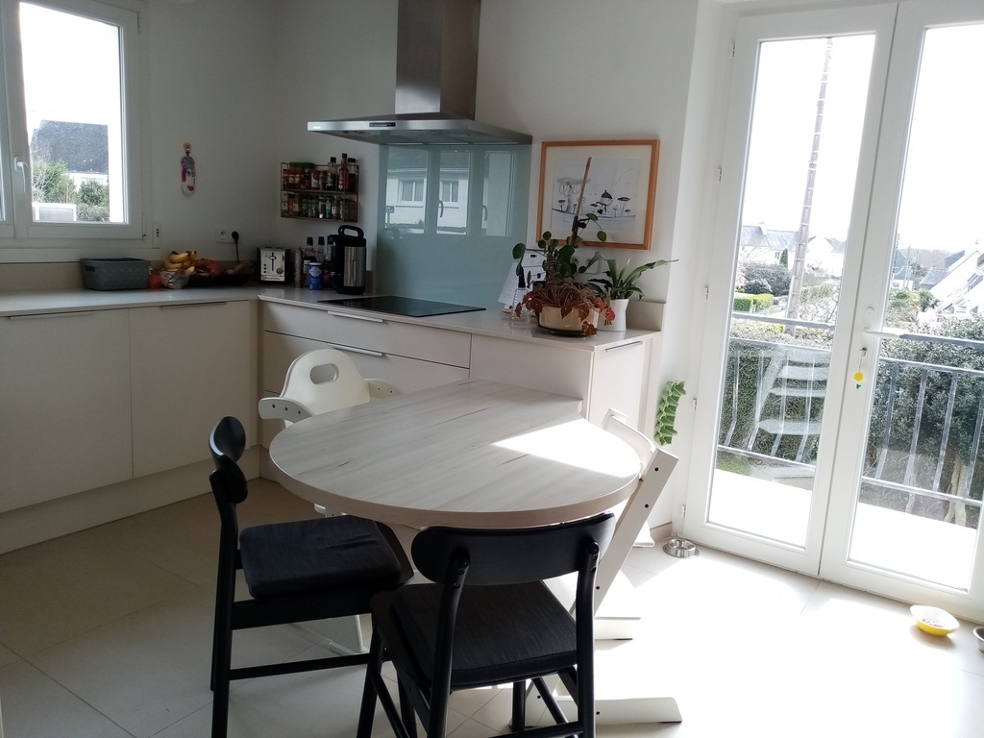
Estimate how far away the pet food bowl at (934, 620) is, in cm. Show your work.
Endpoints: (910, 610), (959, 626)
True size ≈ 18.4 cm
Apparent size = √((959 - 910)² + (626 - 610)²) = 52 px
Focal length ≈ 740 px
Depth = focal length × true size / apparent size = 740 × 18.4 / 52 = 261.8 cm
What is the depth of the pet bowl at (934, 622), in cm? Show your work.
Endpoints: (910, 609), (959, 626)
True size ≈ 18.4 cm
Apparent size = √((959 - 910)² + (626 - 609)²) = 52 px
Depth = focal length × true size / apparent size = 740 × 18.4 / 52 = 261.8 cm
